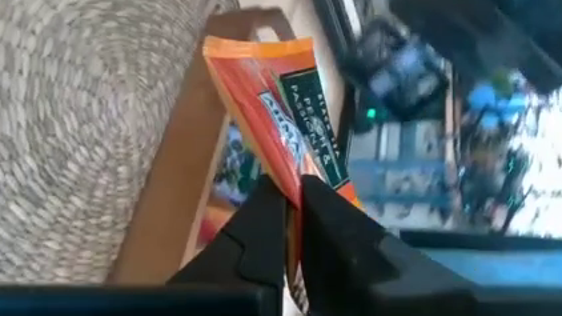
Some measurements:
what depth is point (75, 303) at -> It's about 3cm away.
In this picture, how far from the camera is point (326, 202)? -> Its depth is about 9cm.
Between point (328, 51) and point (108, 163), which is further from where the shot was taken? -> I think point (328, 51).
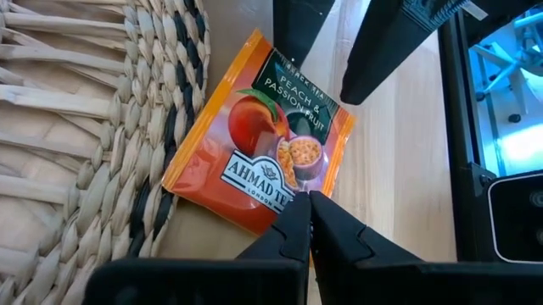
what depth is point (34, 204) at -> It's about 8cm away.
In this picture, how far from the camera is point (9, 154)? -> Its depth is about 8cm.
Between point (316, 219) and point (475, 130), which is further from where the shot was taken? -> I think point (475, 130).
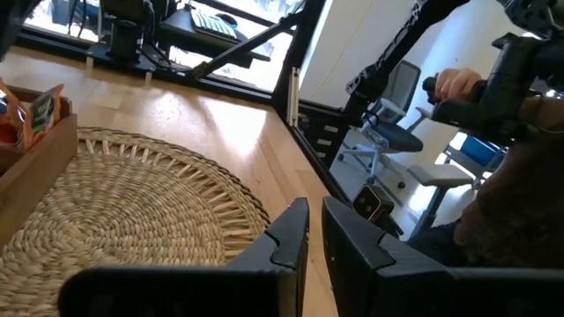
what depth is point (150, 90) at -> It's about 55cm away.
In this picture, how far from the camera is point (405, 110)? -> Its depth is about 259cm.
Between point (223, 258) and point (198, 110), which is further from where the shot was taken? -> I think point (198, 110).
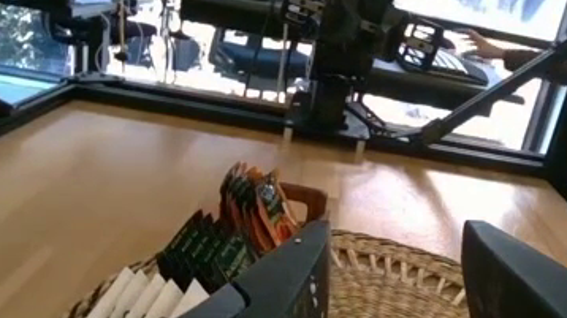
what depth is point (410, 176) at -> It's about 63cm away.
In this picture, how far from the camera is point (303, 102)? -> Its depth is about 75cm.
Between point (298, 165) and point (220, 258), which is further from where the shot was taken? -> I think point (298, 165).
